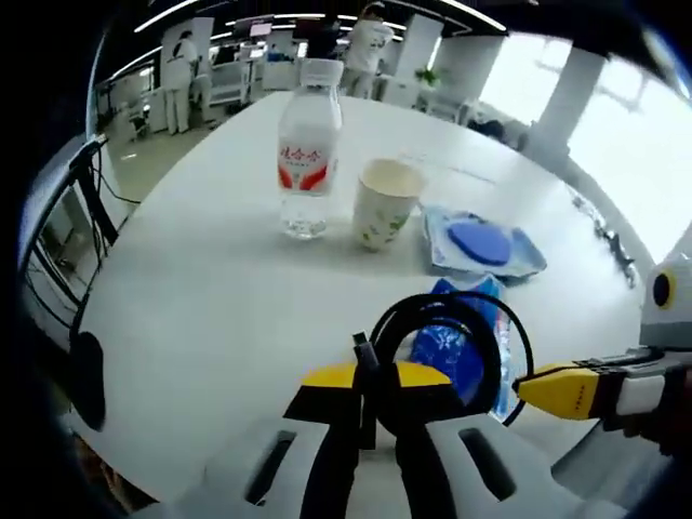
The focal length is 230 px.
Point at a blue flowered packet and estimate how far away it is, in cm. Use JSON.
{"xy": [440, 348], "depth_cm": 18.1}
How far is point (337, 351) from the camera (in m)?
0.177
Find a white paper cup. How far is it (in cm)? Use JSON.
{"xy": [390, 186], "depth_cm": 23.1}
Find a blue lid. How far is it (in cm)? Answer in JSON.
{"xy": [483, 242], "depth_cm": 29.2}
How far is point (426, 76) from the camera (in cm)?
247.8
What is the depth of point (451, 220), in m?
0.310
